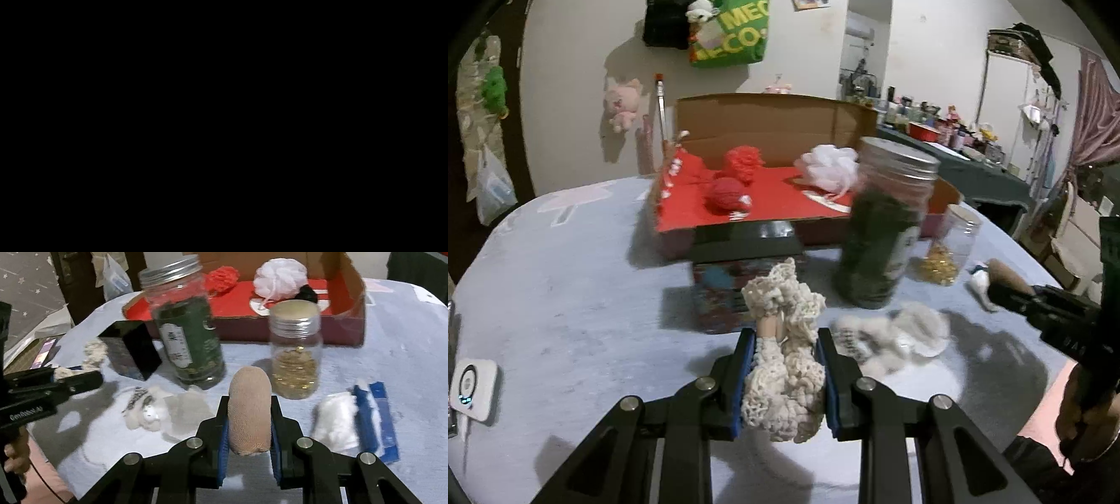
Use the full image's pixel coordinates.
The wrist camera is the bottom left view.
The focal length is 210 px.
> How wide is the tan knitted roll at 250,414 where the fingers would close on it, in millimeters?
approx. 21 mm
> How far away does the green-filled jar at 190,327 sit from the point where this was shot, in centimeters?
approx. 17.3 cm
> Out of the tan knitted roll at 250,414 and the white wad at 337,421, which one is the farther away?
the white wad
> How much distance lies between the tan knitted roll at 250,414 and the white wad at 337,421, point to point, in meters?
approx. 0.074 m
